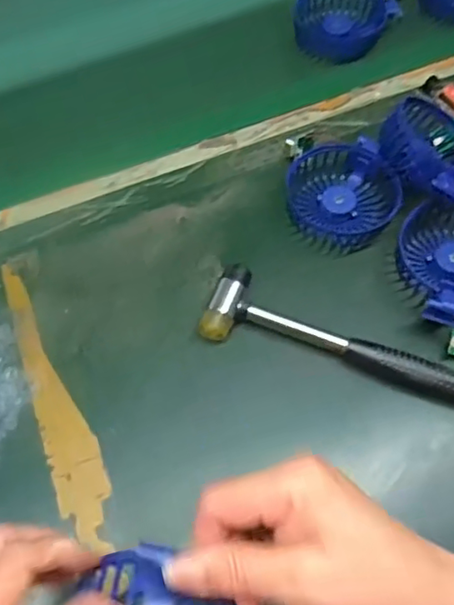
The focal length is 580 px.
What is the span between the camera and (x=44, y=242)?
485 millimetres

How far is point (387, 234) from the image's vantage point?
0.49 m

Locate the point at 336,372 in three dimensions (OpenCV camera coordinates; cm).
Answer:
(7.9, 5.2, 43.5)

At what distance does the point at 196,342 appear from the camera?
456 mm

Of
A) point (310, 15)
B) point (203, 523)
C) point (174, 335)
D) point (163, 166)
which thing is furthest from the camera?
point (310, 15)

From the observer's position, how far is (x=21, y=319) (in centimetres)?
45.5

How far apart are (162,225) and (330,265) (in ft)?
0.47

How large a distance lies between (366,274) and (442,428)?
0.13 m

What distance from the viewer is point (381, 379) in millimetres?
429

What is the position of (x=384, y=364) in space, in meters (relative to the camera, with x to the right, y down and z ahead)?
(0.112, 0.045, 0.430)

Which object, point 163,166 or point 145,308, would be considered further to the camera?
point 163,166

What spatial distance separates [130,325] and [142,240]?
0.251 ft

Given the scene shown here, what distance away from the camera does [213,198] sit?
0.51m

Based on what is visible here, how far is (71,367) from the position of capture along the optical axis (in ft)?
1.44

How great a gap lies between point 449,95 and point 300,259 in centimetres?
21.2

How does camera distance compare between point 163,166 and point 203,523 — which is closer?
point 203,523

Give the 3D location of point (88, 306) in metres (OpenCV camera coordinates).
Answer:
(-0.113, 0.003, 0.461)

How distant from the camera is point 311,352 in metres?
0.44

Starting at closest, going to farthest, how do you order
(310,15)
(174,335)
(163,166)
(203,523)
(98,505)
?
(203,523), (98,505), (174,335), (163,166), (310,15)

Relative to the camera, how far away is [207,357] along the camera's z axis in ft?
1.49

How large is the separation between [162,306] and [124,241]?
0.223 ft

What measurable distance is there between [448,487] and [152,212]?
308mm

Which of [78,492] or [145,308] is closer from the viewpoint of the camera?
[78,492]
